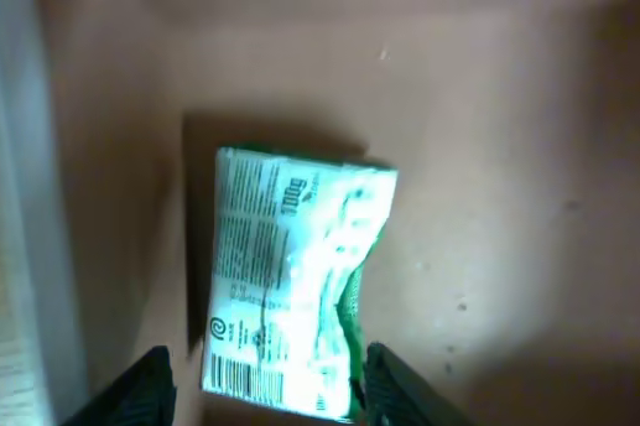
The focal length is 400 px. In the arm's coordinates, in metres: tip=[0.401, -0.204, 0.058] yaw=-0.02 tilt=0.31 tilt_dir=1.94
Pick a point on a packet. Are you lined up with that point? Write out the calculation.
Packet: at (290, 291)
Going straight down, the gripper lands at: (280, 315)
Gap right in the picture ≈ 0.003 m
Gap up in the picture ≈ 0.007 m
Picture right, in the arm's axes = (cos(yaw), sin(yaw)) = (cos(-0.02), sin(-0.02)) = (1.000, -0.020)
Picture up, in the arm's axes = (-sin(yaw), cos(yaw)) = (0.020, 1.000)
Move = gap right × picture right + gap up × picture up = 0.003 × (1.000, -0.020) + 0.007 × (0.020, 1.000) = (0.003, 0.007) m
Target = tip + move = (0.401, -0.204) + (0.003, 0.007) = (0.404, -0.197) m
Length of the move = √(0.003² + 0.007²) = 0.008 m
Lined up (within 0.02 m)? 0.008 < 0.02, so yes
